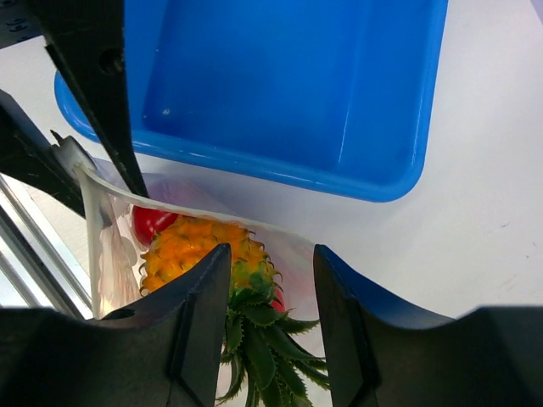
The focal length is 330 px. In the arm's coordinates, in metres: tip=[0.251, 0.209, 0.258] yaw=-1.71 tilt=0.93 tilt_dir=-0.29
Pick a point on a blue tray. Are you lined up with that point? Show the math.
Blue tray: at (306, 93)
Where the gripper would land if lowered vertically: (243, 238)
Gap right in the picture: about 0.091 m
Gap up in the picture: about 0.170 m
Picture right, in the arm's axes = (cos(yaw), sin(yaw)) = (cos(-1.71), sin(-1.71)) = (-0.139, -0.990)
Picture up, in the arm's axes = (-sin(yaw), cos(yaw)) = (0.990, -0.139)
Move = gap right * picture right + gap up * picture up = 0.091 * (-0.139, -0.990) + 0.170 * (0.990, -0.139) = (0.156, -0.114) m
New position = tip + move = (0.251, 0.209) + (0.156, -0.114) = (0.407, 0.095) m
Distance to move = sqrt(0.156^2 + (-0.114)^2) = 0.193 m
Lined up (within 0.02 m)? 0.193 >= 0.02, so no
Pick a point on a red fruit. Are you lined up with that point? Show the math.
Red fruit: at (148, 220)
Where the gripper would land if lowered vertically: (243, 238)
Gap right in the picture: about -0.075 m
Gap up in the picture: about 0.015 m
Picture right, in the arm's axes = (cos(yaw), sin(yaw)) = (cos(-1.71), sin(-1.71)) = (-0.139, -0.990)
Picture up, in the arm's axes = (-sin(yaw), cos(yaw)) = (0.990, -0.139)
Move = gap right * picture right + gap up * picture up = -0.075 * (-0.139, -0.990) + 0.015 * (0.990, -0.139) = (0.025, 0.072) m
New position = tip + move = (0.251, 0.209) + (0.025, 0.072) = (0.276, 0.281) m
Distance to move = sqrt(0.025^2 + 0.072^2) = 0.076 m
Lined up (within 0.02 m)? 0.076 >= 0.02, so no
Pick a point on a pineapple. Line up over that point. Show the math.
Pineapple: at (260, 352)
Where the gripper would land if lowered vertically: (243, 238)
Gap right in the picture: about 0.009 m
Gap up in the picture: about -0.076 m
Picture right, in the arm's axes = (cos(yaw), sin(yaw)) = (cos(-1.71), sin(-1.71)) = (-0.139, -0.990)
Picture up, in the arm's axes = (-sin(yaw), cos(yaw)) = (0.990, -0.139)
Move = gap right * picture right + gap up * picture up = 0.009 * (-0.139, -0.990) + (-0.076) * (0.990, -0.139) = (-0.076, 0.002) m
New position = tip + move = (0.251, 0.209) + (-0.076, 0.002) = (0.175, 0.211) m
Distance to move = sqrt((-0.076)^2 + 0.002^2) = 0.076 m
Lined up to begin with (within 0.02 m)? 0.076 >= 0.02, so no
